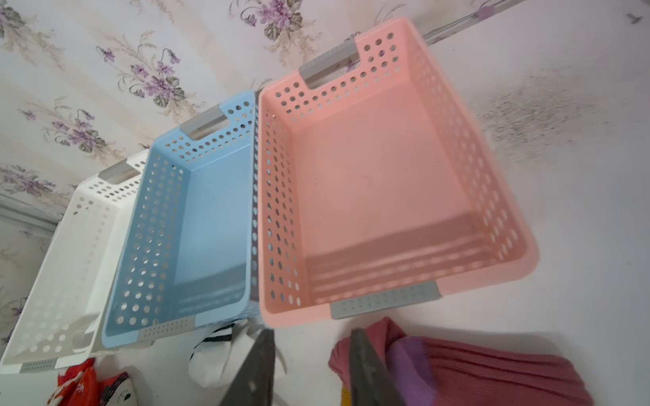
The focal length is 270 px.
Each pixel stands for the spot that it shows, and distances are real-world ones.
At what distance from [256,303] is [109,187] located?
1.464ft

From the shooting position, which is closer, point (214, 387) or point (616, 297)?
point (616, 297)

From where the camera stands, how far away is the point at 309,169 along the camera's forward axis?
38.1 cm

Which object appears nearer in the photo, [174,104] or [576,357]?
[576,357]

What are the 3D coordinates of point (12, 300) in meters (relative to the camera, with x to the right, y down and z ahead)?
(-0.723, 0.209, 0.574)

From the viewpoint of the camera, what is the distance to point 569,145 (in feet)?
0.897

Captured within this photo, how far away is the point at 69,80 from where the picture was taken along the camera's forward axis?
402 mm

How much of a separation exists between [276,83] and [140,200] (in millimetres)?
260

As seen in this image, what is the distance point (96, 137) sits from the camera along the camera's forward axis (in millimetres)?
492

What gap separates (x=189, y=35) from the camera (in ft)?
1.249

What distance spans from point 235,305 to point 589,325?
0.929 ft

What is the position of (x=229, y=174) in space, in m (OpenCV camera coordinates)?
(-0.166, -0.047, 0.448)

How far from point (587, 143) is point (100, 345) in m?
0.557

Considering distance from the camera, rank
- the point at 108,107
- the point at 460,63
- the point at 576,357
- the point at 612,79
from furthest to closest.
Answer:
the point at 108,107
the point at 460,63
the point at 612,79
the point at 576,357

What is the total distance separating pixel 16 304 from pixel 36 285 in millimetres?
325

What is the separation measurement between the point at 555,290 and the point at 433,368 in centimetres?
11.7

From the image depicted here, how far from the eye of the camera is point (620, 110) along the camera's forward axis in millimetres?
269

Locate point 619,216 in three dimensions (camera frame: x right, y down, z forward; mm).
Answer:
(243, 9, 238)

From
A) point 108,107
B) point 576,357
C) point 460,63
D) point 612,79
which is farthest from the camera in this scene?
point 108,107

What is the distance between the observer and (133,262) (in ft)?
1.141

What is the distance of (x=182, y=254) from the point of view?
41.2 cm

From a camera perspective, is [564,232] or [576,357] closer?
[576,357]

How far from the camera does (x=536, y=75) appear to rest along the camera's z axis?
31.5 cm
